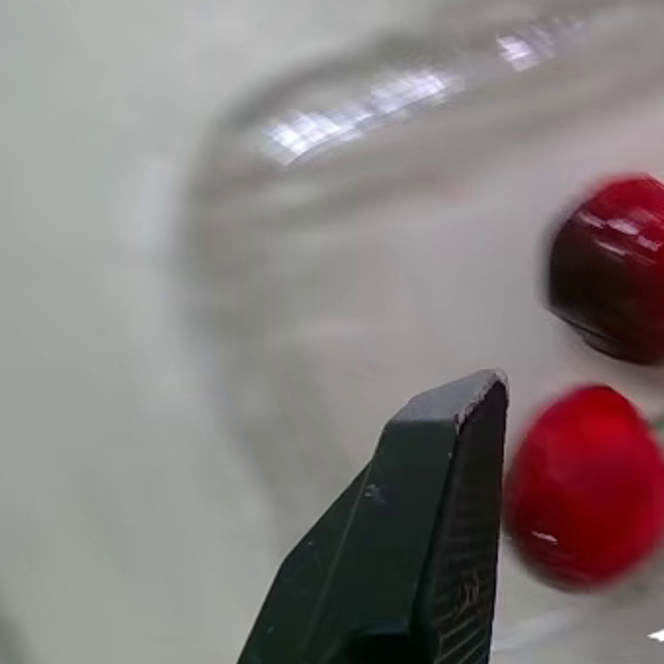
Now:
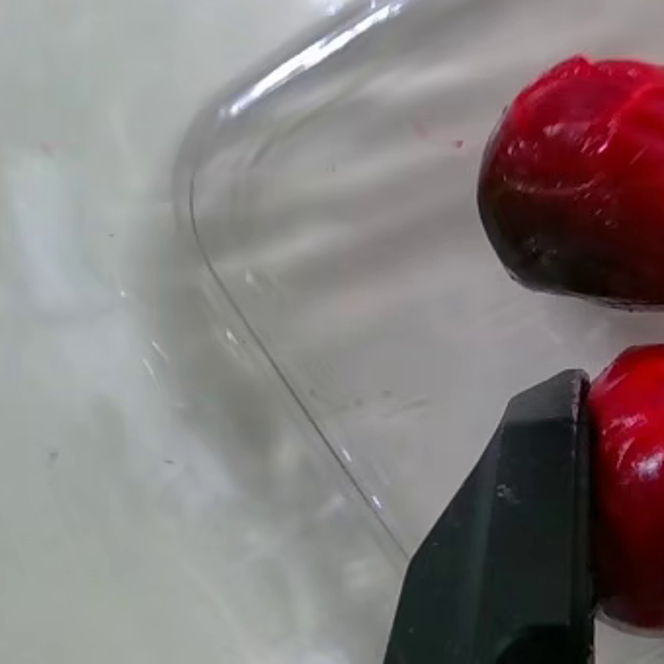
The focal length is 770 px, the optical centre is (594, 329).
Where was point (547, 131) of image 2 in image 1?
moved
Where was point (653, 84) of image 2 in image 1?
moved
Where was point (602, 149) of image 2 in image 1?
moved
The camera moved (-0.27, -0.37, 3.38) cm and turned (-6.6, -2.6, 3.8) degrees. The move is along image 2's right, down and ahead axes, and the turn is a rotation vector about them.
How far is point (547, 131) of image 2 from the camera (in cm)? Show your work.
Same point in image 1: it moved, so can't triangulate
Depth by eye ≈ 8.3 cm
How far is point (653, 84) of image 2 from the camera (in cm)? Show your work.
Same point in image 1: it moved, so can't triangulate
Depth by eye ≈ 8.6 cm
